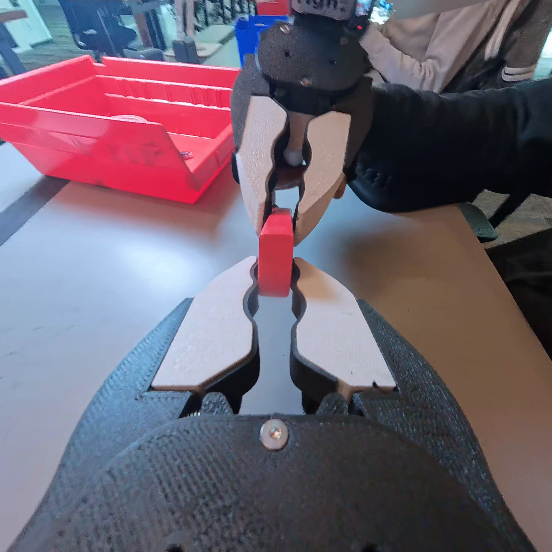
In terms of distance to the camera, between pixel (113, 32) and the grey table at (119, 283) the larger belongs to pixel (113, 32).
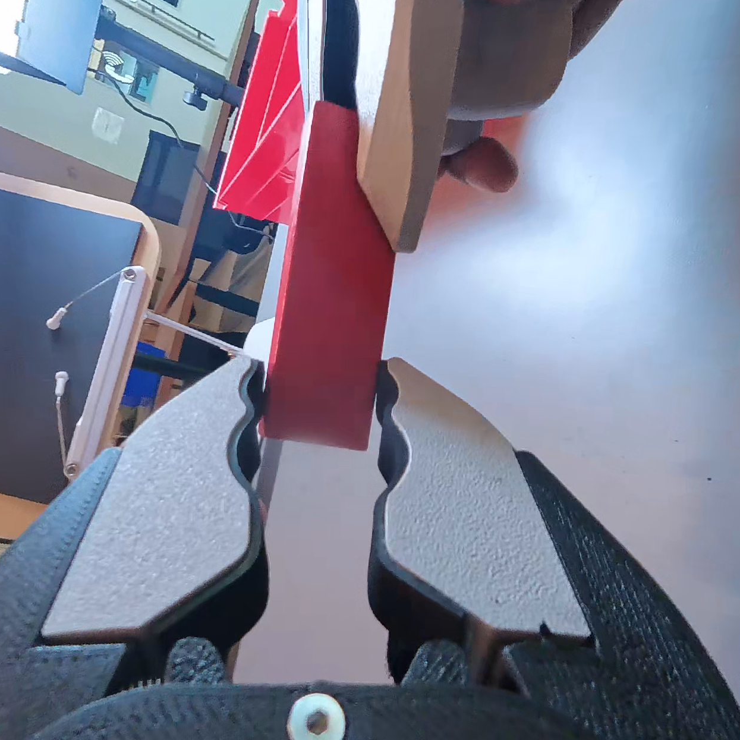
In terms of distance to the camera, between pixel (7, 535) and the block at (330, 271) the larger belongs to pixel (7, 535).
